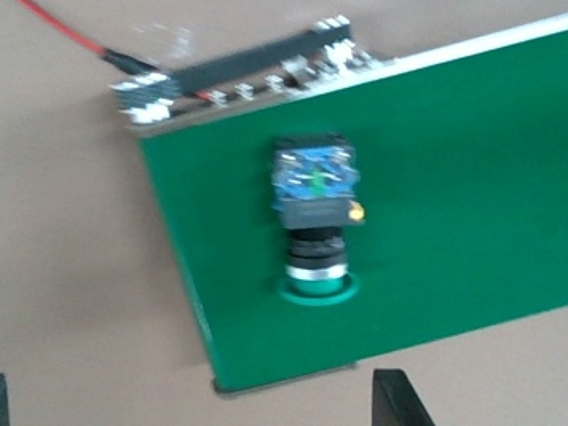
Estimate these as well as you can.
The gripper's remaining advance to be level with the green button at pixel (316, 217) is five inches.
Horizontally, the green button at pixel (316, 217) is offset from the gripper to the right.
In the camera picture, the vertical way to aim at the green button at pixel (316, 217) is up.
